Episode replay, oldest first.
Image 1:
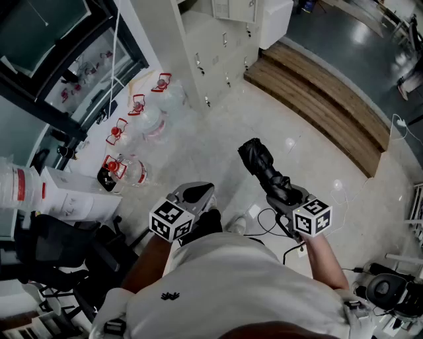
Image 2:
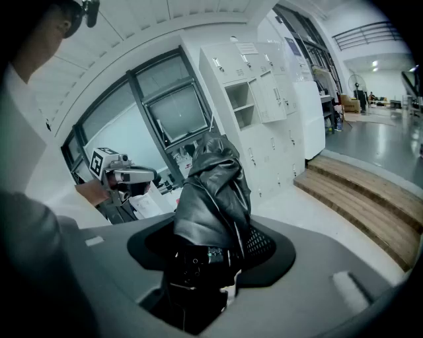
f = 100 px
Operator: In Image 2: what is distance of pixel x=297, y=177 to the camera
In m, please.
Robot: 1.14 m
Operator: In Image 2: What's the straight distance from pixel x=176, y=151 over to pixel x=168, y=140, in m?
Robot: 0.28 m
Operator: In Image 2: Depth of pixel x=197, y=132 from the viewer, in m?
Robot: 1.50 m
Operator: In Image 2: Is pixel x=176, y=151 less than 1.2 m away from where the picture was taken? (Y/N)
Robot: N
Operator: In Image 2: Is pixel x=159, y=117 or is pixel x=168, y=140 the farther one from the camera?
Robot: pixel x=168, y=140
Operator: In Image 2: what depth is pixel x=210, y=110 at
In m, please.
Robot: 1.40 m
